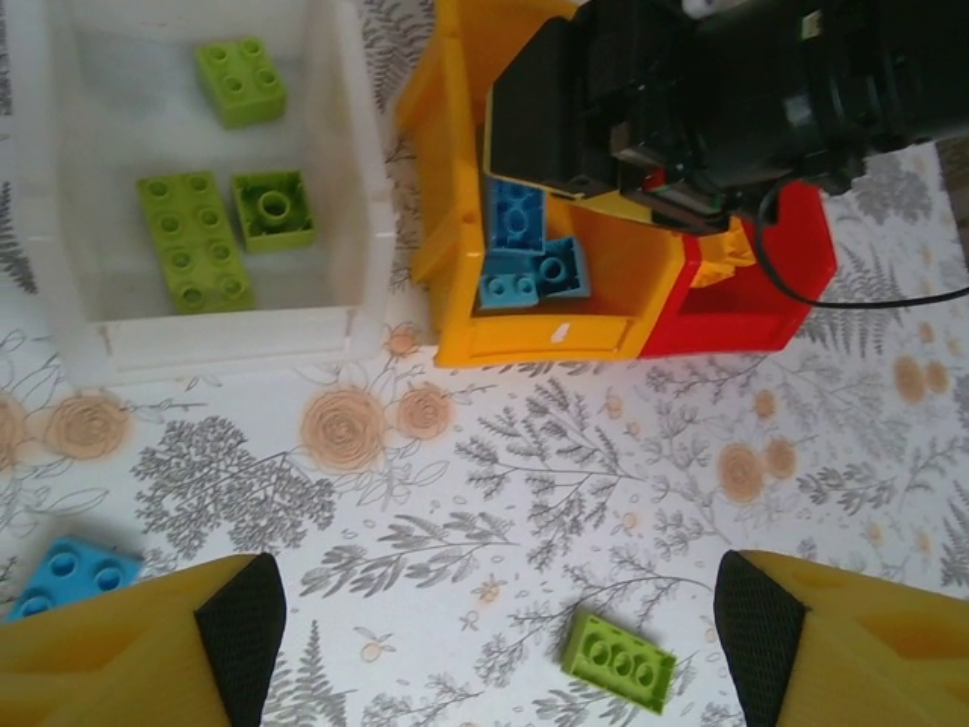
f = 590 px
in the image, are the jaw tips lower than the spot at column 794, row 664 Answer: no
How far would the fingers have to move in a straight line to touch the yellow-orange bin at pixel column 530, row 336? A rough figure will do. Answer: approximately 21 centimeters
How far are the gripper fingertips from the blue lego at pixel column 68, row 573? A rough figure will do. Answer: approximately 20 centimeters
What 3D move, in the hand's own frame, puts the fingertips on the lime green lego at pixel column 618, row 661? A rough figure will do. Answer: right 7 centimeters, down 21 centimeters and forward 15 centimeters
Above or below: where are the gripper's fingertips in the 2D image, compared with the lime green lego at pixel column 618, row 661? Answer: above
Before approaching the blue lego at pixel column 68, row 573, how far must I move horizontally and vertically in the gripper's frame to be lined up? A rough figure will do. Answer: left 16 centimeters and down 9 centimeters
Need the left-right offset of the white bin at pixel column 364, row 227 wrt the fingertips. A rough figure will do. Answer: left 5 centimeters
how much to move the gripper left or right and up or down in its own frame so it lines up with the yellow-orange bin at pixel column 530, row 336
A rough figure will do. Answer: right 2 centimeters and down 4 centimeters
